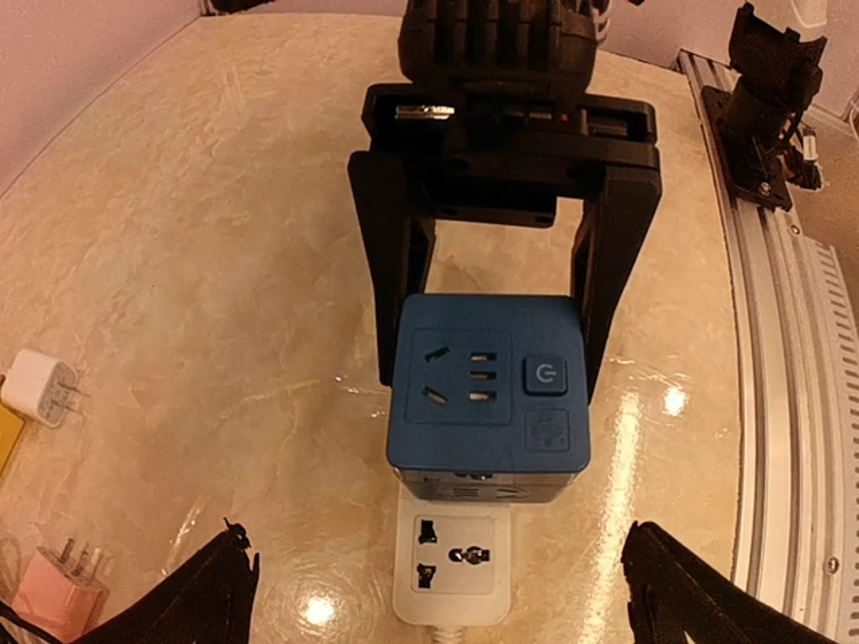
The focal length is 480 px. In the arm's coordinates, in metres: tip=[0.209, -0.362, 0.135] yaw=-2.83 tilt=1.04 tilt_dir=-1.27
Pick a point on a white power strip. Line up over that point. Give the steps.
White power strip: at (457, 556)
Where the gripper would land: (434, 578)
Offset right in the image ≈ 0.010 m
Offset up in the image ≈ 0.008 m
Image right, in the arm's axes = (cos(yaw), sin(yaw)) = (cos(-2.83), sin(-2.83)) = (-0.952, -0.307)
Image up, in the arm's axes = (-sin(yaw), cos(yaw)) = (0.307, -0.952)
Move = offset right × image right + offset up × image up = 0.010 × (-0.952, -0.307) + 0.008 × (0.307, -0.952) = (-0.007, -0.011) m
Goal = tip + move = (0.209, -0.362) + (-0.007, -0.011) = (0.202, -0.373) m
Distance to move = √((-0.007)² + (-0.011)²) = 0.013 m
Lined up already (within 0.02 m)? 0.013 < 0.02, so yes
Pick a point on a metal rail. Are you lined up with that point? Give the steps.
Metal rail: at (792, 404)
Where the gripper would land: (434, 578)
Offset right in the image ≈ 0.237 m
Offset up in the image ≈ 0.077 m
Image right, in the arm's axes = (cos(yaw), sin(yaw)) = (cos(-2.83), sin(-2.83)) = (-0.952, -0.307)
Image up, in the arm's axes = (-sin(yaw), cos(yaw)) = (0.307, -0.952)
Move = offset right × image right + offset up × image up = 0.237 × (-0.952, -0.307) + 0.077 × (0.307, -0.952) = (-0.202, -0.146) m
Goal = tip + move = (0.209, -0.362) + (-0.202, -0.146) = (0.007, -0.508) m
Distance to move = √((-0.202)² + (-0.146)²) = 0.249 m
Lined up (within 0.02 m)? 0.249 ≥ 0.02, so no
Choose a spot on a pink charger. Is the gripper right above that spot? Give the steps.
Pink charger: at (61, 570)
Where the gripper would land: (434, 578)
Offset right in the image ≈ -0.195 m
Offset up in the image ≈ -0.020 m
Image right, in the arm's axes = (cos(yaw), sin(yaw)) = (cos(-2.83), sin(-2.83)) = (-0.952, -0.307)
Image up, in the arm's axes = (-sin(yaw), cos(yaw)) = (0.307, -0.952)
Move = offset right × image right + offset up × image up = -0.195 × (-0.952, -0.307) + (-0.020) × (0.307, -0.952) = (0.179, 0.079) m
Goal = tip + move = (0.209, -0.362) + (0.179, 0.079) = (0.388, -0.283) m
Distance to move = √(0.179² + 0.079²) = 0.196 m
Lined up (within 0.02 m)? 0.196 ≥ 0.02, so no
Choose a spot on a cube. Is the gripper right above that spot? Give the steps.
Cube: at (490, 383)
Where the gripper would land: (434, 578)
Offset right in the image ≈ 0.018 m
Offset up in the image ≈ 0.051 m
Image right, in the arm's axes = (cos(yaw), sin(yaw)) = (cos(-2.83), sin(-2.83)) = (-0.952, -0.307)
Image up, in the arm's axes = (-sin(yaw), cos(yaw)) = (0.307, -0.952)
Move = offset right × image right + offset up × image up = 0.018 × (-0.952, -0.307) + 0.051 × (0.307, -0.952) = (-0.001, -0.054) m
Goal = tip + move = (0.209, -0.362) + (-0.001, -0.054) = (0.208, -0.416) m
Distance to move = √((-0.001)² + (-0.054)²) = 0.054 m
Lined up (within 0.02 m)? 0.054 ≥ 0.02, so no
